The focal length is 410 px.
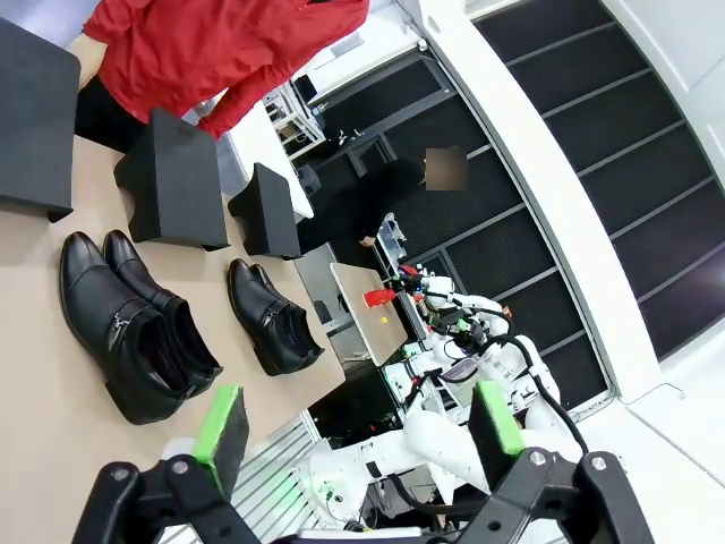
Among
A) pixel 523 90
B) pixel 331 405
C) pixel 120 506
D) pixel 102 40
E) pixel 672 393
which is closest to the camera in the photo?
pixel 120 506

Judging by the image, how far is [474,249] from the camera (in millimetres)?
4465

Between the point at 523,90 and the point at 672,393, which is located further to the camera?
the point at 523,90

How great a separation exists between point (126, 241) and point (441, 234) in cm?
426.7

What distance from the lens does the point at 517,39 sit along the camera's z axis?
415.5cm

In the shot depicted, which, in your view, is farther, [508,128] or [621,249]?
[508,128]

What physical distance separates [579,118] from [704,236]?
6.445 ft

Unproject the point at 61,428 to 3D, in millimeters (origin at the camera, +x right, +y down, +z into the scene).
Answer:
(-328, 164, 342)

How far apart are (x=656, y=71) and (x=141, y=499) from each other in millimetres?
5570

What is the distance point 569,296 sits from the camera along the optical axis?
407.6cm

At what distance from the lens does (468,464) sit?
85.9cm

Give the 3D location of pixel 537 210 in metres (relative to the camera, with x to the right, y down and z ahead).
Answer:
(1.901, -0.736, 4.130)

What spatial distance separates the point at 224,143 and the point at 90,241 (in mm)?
919

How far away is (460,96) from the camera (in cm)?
457.1

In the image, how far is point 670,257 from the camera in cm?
354.0

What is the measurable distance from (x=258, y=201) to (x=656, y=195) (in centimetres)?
442.3

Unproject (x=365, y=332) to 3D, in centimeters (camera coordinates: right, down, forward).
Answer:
(1.8, 27.6, 207.8)

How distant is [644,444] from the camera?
8.249 feet

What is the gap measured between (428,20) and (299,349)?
5.081 metres

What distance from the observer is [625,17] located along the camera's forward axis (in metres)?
3.479

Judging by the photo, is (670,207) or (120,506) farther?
(670,207)

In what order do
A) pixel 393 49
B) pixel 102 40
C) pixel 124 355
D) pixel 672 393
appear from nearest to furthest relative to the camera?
pixel 124 355 → pixel 102 40 → pixel 672 393 → pixel 393 49

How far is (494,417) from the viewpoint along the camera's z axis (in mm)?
120
